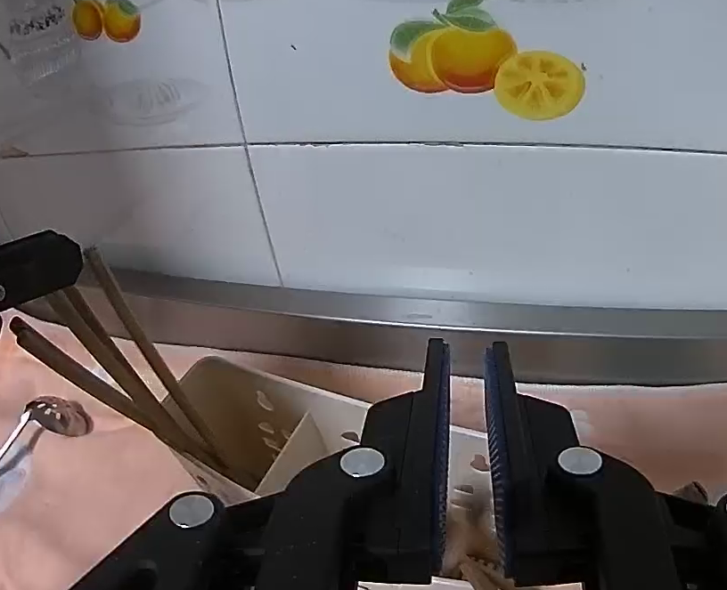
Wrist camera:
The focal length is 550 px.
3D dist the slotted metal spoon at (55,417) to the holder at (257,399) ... 26.4 cm.
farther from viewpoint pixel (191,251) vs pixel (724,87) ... Pixel (191,251).
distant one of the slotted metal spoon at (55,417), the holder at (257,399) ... The slotted metal spoon.
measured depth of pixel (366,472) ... 8.2 cm.
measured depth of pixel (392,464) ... 8.5 cm.
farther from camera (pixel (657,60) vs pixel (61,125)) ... Pixel (61,125).
